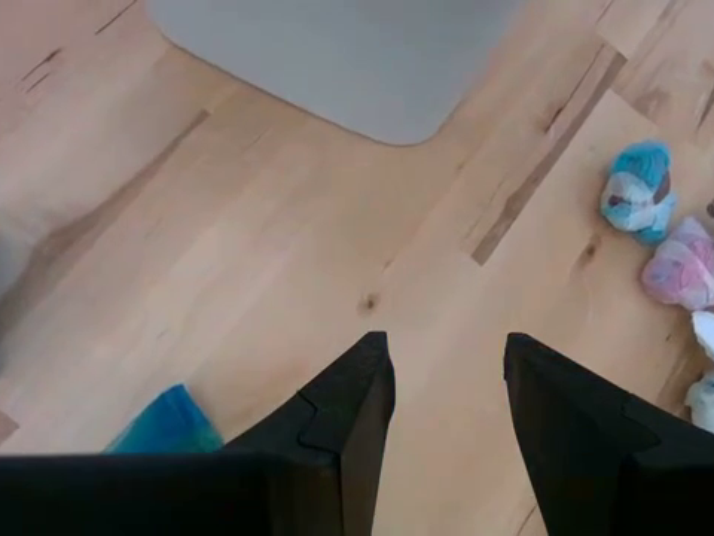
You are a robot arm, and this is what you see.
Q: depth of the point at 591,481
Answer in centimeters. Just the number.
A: 6.4
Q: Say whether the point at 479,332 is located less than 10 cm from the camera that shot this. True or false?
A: false
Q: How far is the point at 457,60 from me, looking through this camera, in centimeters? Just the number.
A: 30.4
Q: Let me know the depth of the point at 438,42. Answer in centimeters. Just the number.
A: 30.5
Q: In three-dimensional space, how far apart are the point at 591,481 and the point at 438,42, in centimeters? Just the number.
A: 29.8
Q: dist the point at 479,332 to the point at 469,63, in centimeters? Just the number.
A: 17.2
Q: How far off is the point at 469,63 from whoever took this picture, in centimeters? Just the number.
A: 30.5
